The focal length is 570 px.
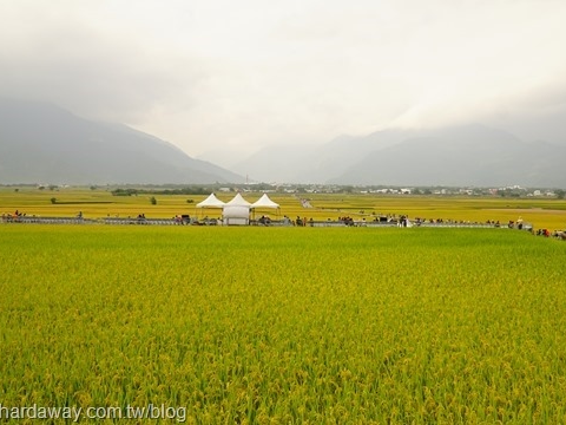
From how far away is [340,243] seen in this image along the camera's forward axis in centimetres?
3420

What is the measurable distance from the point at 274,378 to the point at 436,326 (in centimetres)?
445

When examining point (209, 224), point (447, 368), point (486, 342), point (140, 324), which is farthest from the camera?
point (209, 224)

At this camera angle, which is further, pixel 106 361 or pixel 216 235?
pixel 216 235

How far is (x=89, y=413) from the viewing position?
6786 millimetres

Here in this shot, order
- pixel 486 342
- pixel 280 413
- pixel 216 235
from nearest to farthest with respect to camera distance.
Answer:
1. pixel 280 413
2. pixel 486 342
3. pixel 216 235

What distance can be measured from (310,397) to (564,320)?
7.17m

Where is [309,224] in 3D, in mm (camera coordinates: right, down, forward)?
(2600, 1213, 55722)

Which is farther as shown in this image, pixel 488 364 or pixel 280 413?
pixel 488 364

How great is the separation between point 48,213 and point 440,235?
5020cm

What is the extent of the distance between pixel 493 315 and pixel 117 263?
14889mm

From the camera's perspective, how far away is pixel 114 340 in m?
9.91

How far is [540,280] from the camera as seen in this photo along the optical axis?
1797 centimetres

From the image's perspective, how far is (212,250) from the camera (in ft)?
95.1

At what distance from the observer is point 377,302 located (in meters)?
14.0

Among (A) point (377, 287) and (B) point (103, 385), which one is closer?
(B) point (103, 385)

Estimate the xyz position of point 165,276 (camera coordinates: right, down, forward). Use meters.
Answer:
(-3.82, 2.10, 18.85)

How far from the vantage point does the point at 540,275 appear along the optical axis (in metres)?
19.1

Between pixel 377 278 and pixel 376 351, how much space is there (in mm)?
9563

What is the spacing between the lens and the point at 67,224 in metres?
51.2

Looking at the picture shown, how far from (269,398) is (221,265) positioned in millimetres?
15533

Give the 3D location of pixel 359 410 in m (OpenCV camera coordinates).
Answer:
(0.92, 2.39, 6.90)

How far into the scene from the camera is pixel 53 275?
1828cm
